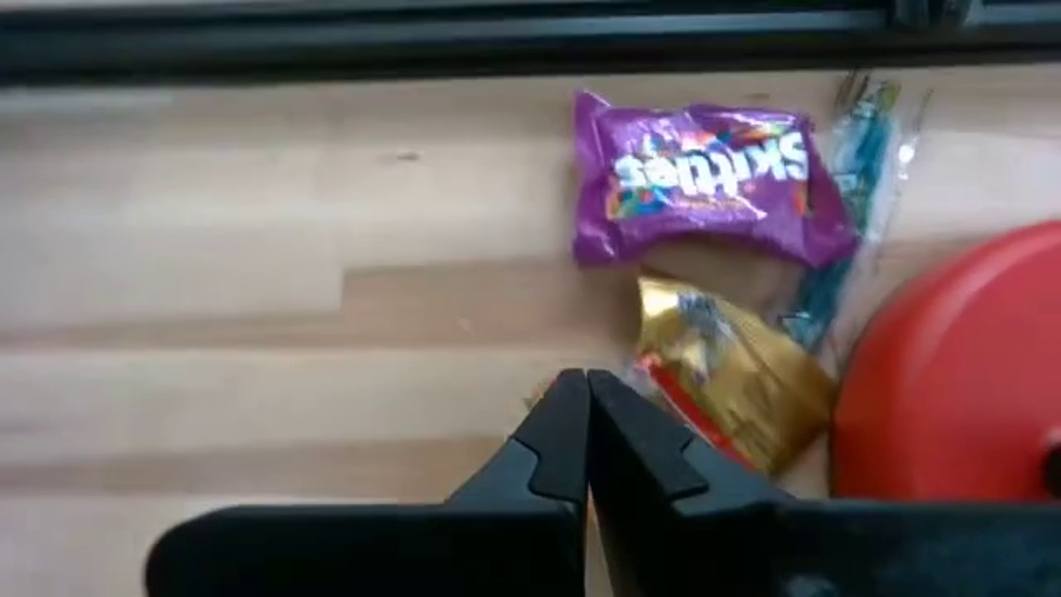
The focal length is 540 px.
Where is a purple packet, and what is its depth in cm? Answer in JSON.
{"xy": [702, 168], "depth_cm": 15.9}
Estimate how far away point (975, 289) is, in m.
0.143
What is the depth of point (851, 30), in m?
0.174
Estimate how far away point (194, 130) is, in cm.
19.2
